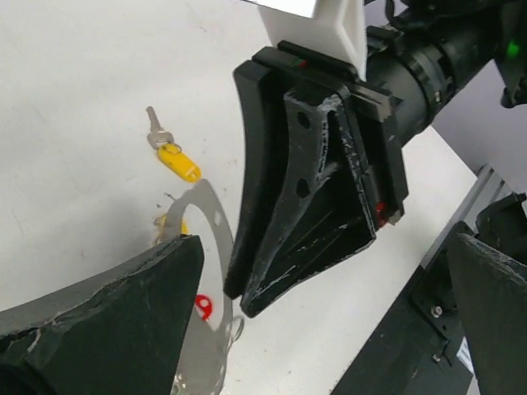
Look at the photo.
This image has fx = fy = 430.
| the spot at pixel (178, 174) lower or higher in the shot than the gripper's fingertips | higher |
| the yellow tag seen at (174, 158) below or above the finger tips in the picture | above |
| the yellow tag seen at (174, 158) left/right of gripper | left |
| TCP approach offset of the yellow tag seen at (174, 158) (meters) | 0.214 |
